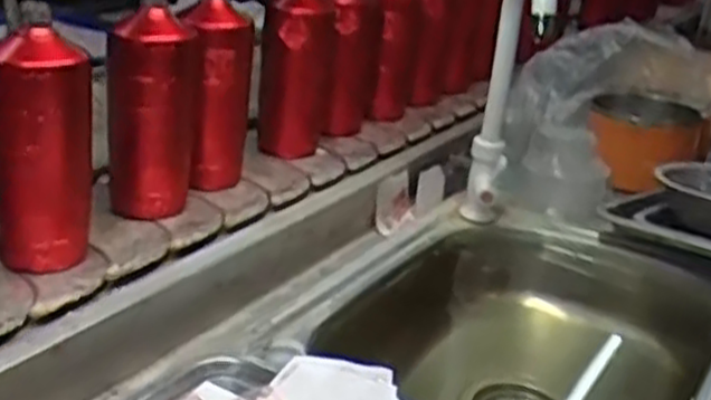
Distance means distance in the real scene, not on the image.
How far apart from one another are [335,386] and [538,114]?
1.869 feet

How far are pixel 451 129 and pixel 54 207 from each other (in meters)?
0.61

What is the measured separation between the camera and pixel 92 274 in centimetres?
71.8

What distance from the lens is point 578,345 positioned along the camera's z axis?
841 mm

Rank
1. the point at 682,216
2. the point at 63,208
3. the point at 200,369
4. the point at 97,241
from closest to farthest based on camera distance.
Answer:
the point at 200,369 → the point at 63,208 → the point at 97,241 → the point at 682,216

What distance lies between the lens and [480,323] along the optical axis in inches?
33.92

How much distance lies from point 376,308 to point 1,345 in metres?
0.35

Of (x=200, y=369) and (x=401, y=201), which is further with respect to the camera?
(x=401, y=201)

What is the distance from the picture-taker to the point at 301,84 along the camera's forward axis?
3.358 ft

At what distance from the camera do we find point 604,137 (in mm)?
1083

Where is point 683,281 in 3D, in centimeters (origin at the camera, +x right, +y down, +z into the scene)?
(33.3, 8.2, 90.2)

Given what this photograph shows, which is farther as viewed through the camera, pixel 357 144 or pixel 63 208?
pixel 357 144

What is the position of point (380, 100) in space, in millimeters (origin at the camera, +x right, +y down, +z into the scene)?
(34, -136, 1186)

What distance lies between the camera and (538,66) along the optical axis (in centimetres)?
113.4

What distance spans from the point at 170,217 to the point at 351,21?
0.37m

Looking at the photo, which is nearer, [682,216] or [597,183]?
[682,216]

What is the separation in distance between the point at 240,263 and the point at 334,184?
213 millimetres

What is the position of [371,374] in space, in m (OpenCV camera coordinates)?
(0.011, 0.121, 0.608)

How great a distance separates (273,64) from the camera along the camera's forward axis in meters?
1.01

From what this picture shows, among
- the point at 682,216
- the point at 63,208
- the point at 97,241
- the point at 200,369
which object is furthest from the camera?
the point at 682,216

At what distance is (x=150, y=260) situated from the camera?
29.28 inches

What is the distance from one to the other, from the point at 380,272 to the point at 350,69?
0.35 metres

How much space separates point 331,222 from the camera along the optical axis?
0.90m
